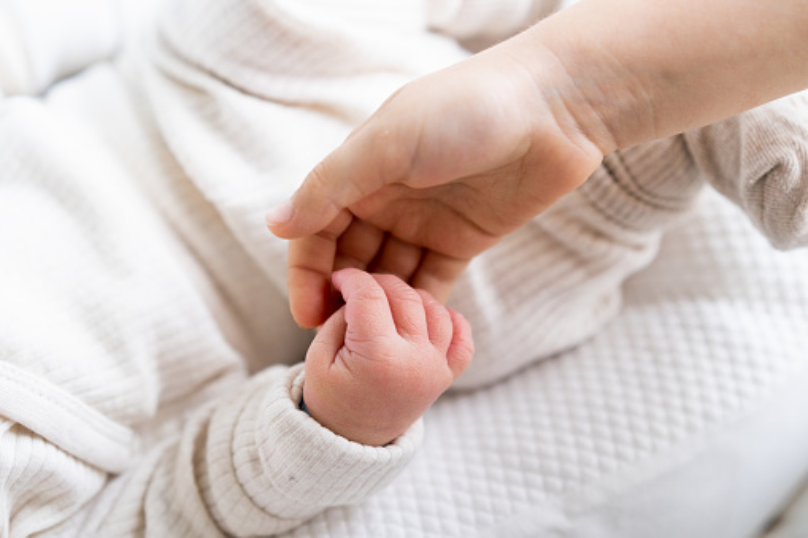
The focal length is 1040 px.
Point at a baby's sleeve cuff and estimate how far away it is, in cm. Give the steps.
Location: (319, 454)
Edges: (256, 432), (392, 478)
Apparent size = √((392 − 256)² + (478 − 432)²) = 144 px
True size ≈ 5.0 cm
Depth = focal length × true size ÷ apparent size = 1040 × 5.0 ÷ 144 = 36.1 cm
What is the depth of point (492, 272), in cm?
42.5
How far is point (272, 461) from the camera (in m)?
0.365
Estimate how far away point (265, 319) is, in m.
0.442
